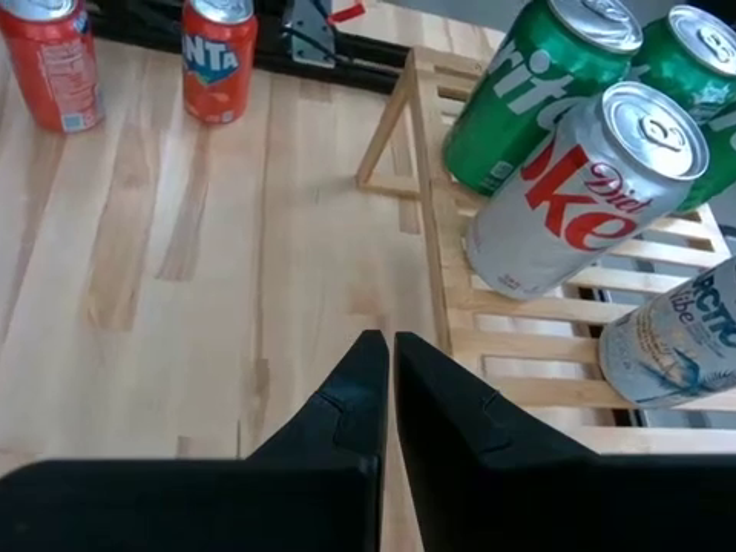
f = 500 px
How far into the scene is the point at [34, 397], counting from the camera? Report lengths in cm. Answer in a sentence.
Measured from the camera, the point at [34, 397] is 34.9 centimetres away.
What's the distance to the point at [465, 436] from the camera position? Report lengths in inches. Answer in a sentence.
Seen from the camera, the point at [465, 436] lies at a depth of 2.5 inches.
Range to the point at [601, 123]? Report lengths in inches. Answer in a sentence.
The depth of the point at [601, 123] is 8.4 inches.
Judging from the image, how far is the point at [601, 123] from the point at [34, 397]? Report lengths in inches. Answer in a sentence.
The vector from the point at [601, 123] to the point at [34, 397] has a length of 15.6 inches.
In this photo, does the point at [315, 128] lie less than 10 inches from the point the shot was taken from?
Nope.
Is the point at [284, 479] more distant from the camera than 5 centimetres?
Nope.
